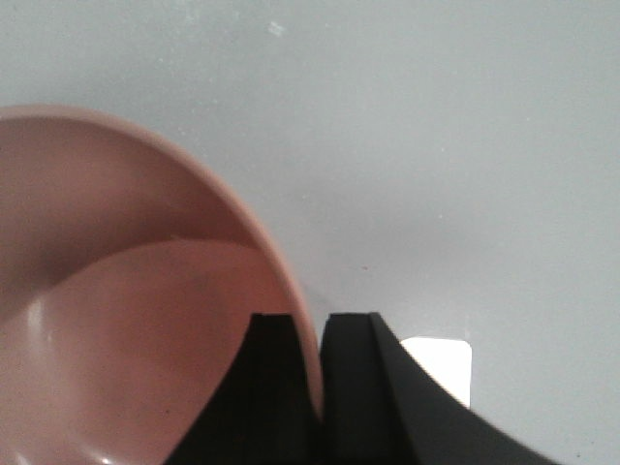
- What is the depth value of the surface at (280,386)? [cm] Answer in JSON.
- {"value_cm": 8.5}
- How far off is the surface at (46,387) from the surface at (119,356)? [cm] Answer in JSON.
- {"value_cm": 2.3}
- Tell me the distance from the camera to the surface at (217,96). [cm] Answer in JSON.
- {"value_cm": 18.7}
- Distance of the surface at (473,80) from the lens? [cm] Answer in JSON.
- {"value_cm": 19.2}
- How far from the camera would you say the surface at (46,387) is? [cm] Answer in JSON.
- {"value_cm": 15.6}
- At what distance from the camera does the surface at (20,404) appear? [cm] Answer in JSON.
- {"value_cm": 15.1}
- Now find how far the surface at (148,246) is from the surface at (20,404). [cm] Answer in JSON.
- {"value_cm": 6.2}
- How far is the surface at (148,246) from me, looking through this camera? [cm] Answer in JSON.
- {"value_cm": 16.6}
